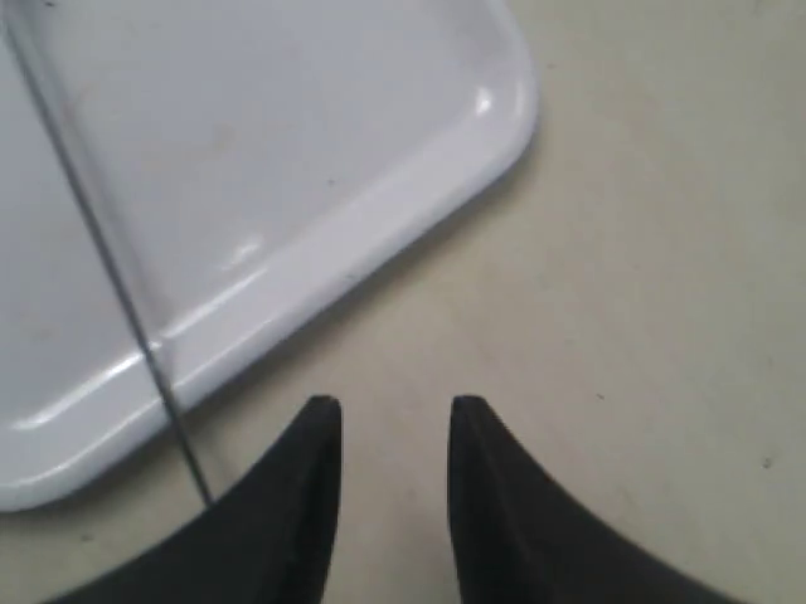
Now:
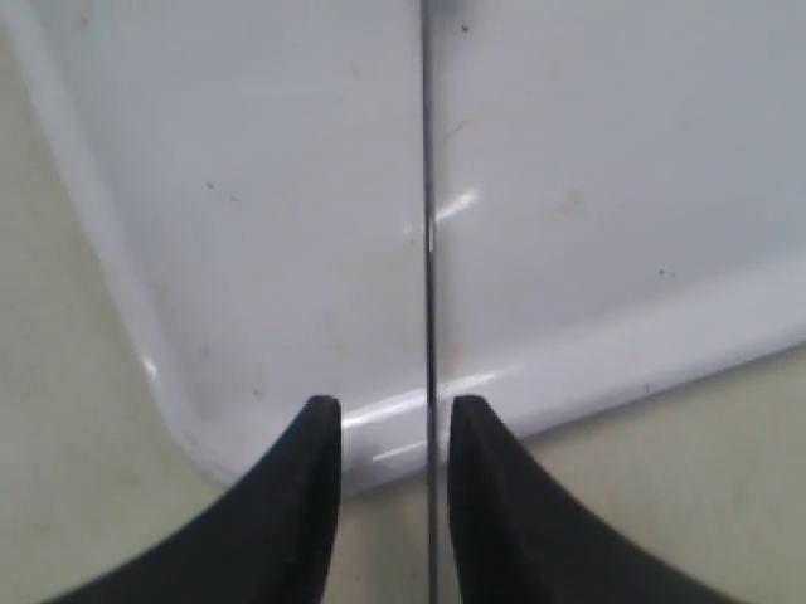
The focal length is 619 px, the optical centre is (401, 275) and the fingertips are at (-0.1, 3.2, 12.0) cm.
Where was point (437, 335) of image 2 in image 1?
[130, 291]
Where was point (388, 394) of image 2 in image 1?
[103, 364]
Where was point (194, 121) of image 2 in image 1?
out of view
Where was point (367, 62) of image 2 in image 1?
out of view
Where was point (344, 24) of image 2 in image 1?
out of view
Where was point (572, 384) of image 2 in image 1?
[284, 294]
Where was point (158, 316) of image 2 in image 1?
out of view
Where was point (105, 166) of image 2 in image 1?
out of view
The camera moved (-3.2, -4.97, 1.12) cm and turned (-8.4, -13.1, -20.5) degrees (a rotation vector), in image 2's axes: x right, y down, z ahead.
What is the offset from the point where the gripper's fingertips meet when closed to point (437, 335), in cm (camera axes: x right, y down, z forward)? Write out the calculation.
In image 1: (130, 291)
Lens distortion: small
Without the rotation = (130, 291) rotated by (8.4, 13.1, 20.5) degrees = (307, 136)
Parallax in y = 136 - 335 = -199 px
Pixels from centre = 136 - 275 = -139 px
Depth = (focal length · move down - pixels from centre · move ahead) / parallax = (619 · (-4.97) - (-139) · 1.12) / (-199) = (-3076.43 - (-155.68)) / (-199) = -2920.75 / (-199) = 14.7 cm
Right of the camera = (x - centre x) · depth / focal length = (437 - 401) · 14.7 / 619 = 0.9 cm
Down from the camera = (y - centre y) · depth / focal length = (335 - 275) · 14.7 / 619 = 1.4 cm
Offset = (right, down, depth) - fingertips = (0.9, 1.4, 14.7) - (-0.1, 3.2, 12.0) = (1.0, -1.8, 2.7) cm
Between the fingers? no
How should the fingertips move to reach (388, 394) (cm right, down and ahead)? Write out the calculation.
In image 1: (103, 364)
Lens distortion: small
Without the rotation = (103, 364) rotated by (8.4, 13.1, 20.5) degrees = (264, 193)
Parallax in y = 193 - 394 = -201 px
Pixels from centre = 193 - 275 = -82 px
Depth = (focal length · move down - pixels from centre · move ahead) / parallax = (619 · (-4.97) - (-82) · 1.12) / (-201) = (-3076.43 - (-91.84)) / (-201) = -2984.59 / (-201) = 14.8 cm
Right of the camera = (x - centre x) · depth / focal length = (388 - 401) · 14.8 / 619 = -0.3 cm
Down from the camera = (y - centre y) · depth / focal length = (394 - 275) · 14.8 / 619 = 2.8 cm
Offset = (right, down, depth) - fingertips = (-0.3, 2.8, 14.8) - (-0.1, 3.2, 12.0) = (-0.2, -0.4, 2.8) cm
Between the fingers? no
